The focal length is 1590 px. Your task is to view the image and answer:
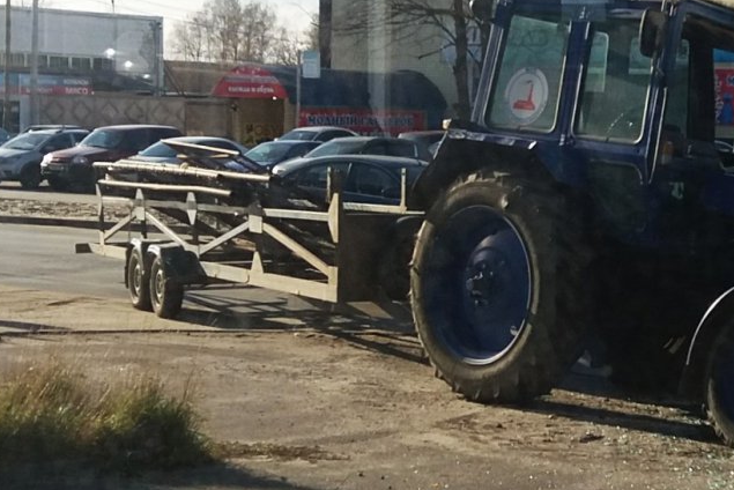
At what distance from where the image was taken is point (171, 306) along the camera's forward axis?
15.2 m

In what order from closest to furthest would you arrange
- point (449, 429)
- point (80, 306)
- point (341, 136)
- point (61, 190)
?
point (449, 429) < point (80, 306) < point (341, 136) < point (61, 190)

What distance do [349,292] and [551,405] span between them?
236 cm

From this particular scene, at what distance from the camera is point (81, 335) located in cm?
1372

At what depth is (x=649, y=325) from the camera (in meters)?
10.2

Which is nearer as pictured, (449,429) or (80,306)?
(449,429)

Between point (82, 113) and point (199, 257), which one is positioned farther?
point (82, 113)

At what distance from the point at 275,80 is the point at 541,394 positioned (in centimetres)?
4035

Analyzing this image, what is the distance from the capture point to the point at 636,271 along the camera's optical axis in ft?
33.9

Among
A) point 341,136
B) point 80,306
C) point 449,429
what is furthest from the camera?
point 341,136

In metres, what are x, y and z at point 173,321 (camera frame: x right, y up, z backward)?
(-1.84, -0.73, -15.06)

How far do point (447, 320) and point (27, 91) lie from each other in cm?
5538

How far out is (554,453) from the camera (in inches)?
359

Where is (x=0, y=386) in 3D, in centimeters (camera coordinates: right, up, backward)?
(-207, -80, -885)

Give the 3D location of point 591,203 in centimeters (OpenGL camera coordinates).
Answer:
(145, 27, -1039)

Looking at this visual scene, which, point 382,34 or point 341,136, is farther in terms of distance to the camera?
point 382,34

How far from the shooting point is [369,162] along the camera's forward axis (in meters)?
16.1

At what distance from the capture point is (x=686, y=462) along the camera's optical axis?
8.97 metres

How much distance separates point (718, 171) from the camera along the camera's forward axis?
33.4 feet

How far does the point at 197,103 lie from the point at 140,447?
153 ft

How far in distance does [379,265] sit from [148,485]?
4.86 m

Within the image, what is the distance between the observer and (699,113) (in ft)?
35.0

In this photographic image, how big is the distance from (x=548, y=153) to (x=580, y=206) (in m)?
0.41
